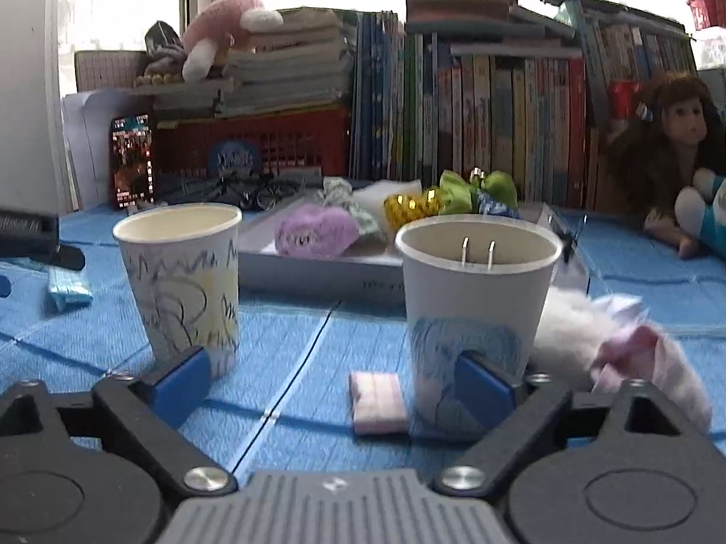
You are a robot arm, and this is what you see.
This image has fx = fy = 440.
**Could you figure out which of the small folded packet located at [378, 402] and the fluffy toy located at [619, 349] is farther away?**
The small folded packet.

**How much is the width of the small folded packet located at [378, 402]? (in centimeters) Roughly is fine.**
About 3 cm.

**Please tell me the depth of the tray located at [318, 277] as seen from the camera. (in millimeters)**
About 333 mm.

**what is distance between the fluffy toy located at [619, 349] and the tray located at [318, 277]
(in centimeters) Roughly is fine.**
About 22 cm.

